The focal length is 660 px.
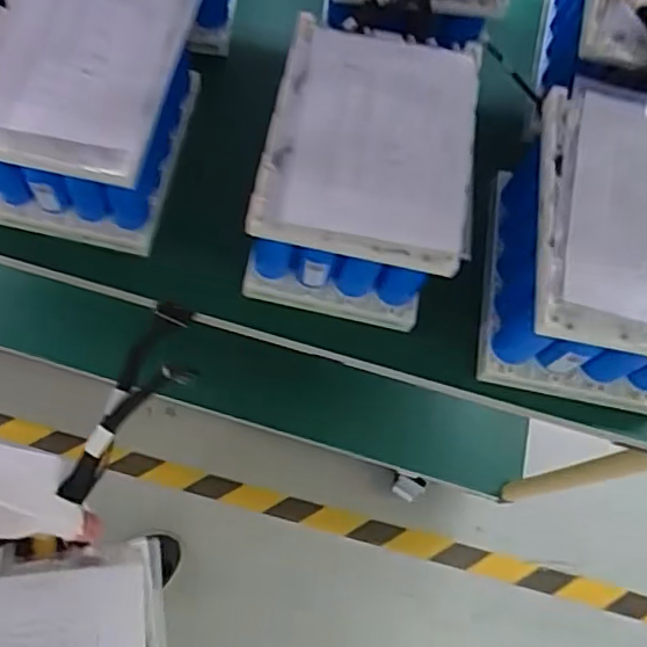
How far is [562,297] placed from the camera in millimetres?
561

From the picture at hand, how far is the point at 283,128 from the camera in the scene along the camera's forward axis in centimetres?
58.4

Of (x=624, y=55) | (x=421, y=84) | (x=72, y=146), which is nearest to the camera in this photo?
(x=72, y=146)

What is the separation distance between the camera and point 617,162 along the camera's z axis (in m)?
0.614

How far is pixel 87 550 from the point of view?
1.601 feet

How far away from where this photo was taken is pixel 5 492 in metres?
0.428

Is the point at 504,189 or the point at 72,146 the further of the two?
the point at 504,189

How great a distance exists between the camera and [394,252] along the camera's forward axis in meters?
0.561

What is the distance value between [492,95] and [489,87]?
0.011 metres

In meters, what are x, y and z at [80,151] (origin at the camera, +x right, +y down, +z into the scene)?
(-0.211, -0.150, 0.538)

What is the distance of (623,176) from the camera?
611 mm

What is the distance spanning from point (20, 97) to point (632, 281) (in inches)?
21.18

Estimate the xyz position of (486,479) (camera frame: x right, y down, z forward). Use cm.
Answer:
(24.4, 23.7, 110.6)

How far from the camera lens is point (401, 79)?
609 mm

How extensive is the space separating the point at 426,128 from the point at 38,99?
13.57 inches

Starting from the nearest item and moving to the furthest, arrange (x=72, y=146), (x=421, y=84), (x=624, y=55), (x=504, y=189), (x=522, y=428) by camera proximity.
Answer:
(x=72, y=146) → (x=421, y=84) → (x=624, y=55) → (x=504, y=189) → (x=522, y=428)

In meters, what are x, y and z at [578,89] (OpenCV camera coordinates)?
(0.230, -0.220, 0.641)

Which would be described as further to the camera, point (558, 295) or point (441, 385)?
point (441, 385)

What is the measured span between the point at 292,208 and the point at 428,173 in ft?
0.402

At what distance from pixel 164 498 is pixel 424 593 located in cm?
50.7

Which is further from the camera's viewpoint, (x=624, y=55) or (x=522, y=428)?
(x=522, y=428)

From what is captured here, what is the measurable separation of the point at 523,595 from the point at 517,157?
2.744 feet

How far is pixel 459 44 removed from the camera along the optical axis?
0.636 meters
